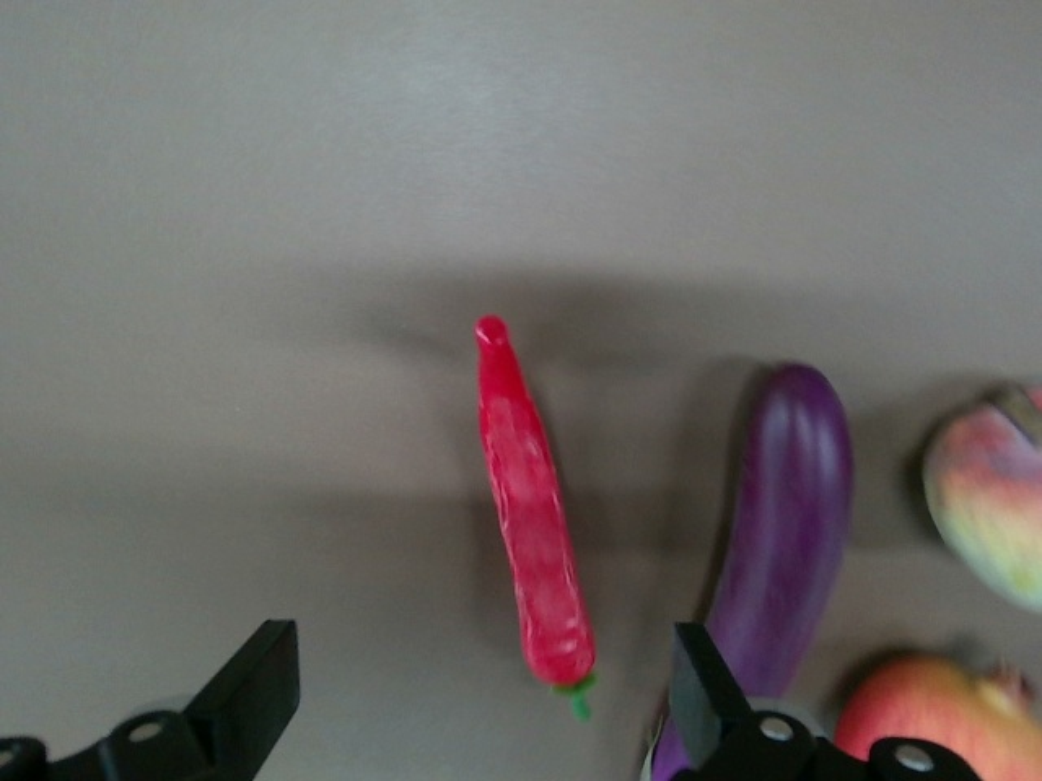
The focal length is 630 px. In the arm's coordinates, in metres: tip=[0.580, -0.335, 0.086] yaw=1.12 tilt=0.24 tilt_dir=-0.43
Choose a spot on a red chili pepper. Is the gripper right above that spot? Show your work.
Red chili pepper: pixel (551, 610)
Spot straight below the gripper: (496, 499)
Error right in the image ≈ 0.020 m
Error up in the image ≈ -0.046 m
Image right, in the arm's axes = (cos(yaw), sin(yaw)) = (cos(1.12), sin(1.12)) = (0.436, 0.900)
Image up, in the arm's axes = (-sin(yaw), cos(yaw)) = (-0.900, 0.436)
Move = error right · image right + error up · image up = 0.020 · (0.436, 0.900) + (-0.046) · (-0.900, 0.436) = (0.050, -0.002) m
New position = tip + move = (0.580, -0.335) + (0.050, -0.002) = (0.630, -0.337) m
Length of the move = √(0.050² + (-0.002)²) = 0.050 m
Lined up (within 0.02 m)? 0.050 ≥ 0.02, so no
